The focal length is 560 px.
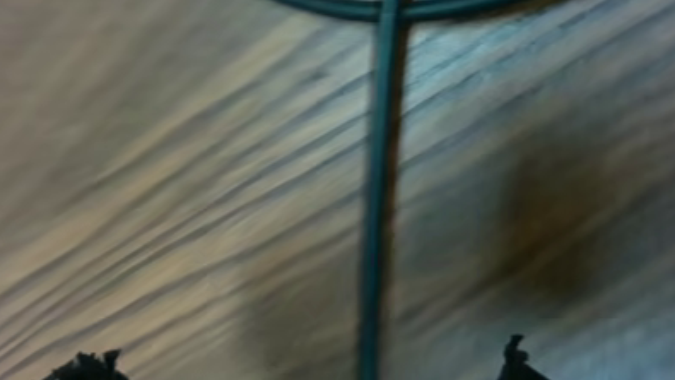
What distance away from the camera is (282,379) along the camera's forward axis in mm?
144

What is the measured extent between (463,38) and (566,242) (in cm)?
4.8

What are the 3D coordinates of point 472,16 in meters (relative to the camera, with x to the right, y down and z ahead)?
(0.028, -0.037, 0.119)

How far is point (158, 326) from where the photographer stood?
0.153m

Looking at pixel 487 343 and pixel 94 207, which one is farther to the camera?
pixel 94 207

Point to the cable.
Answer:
[371,274]

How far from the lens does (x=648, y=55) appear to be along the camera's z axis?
0.364ft

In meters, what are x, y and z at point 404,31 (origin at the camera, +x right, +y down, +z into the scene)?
(0.015, -0.035, 0.123)

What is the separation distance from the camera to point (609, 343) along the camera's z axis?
120mm

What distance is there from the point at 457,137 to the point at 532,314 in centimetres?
4.2

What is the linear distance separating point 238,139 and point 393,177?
4.0 centimetres

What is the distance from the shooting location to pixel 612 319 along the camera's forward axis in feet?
0.392

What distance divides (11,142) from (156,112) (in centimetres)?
5.2

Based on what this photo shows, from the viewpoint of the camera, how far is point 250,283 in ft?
0.468

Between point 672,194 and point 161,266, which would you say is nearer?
point 672,194

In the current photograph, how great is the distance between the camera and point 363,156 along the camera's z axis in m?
0.130

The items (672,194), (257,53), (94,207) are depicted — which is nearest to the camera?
(672,194)

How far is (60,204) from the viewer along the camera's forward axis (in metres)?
0.157
